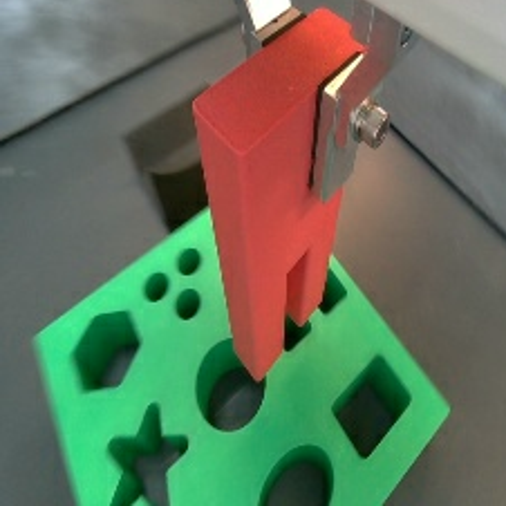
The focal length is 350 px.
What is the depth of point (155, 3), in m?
0.515
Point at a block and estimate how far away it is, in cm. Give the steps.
Pixel: (146, 368)
Opposite edges: (39, 359), (410, 359)
Apparent span = 410 − 39 = 371 px
True span ≈ 28.9 cm
Distance from the camera = focal length × true span / apparent span = 350 × 28.9 / 371 = 27.3 cm
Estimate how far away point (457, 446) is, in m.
0.287
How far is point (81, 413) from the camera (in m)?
0.253
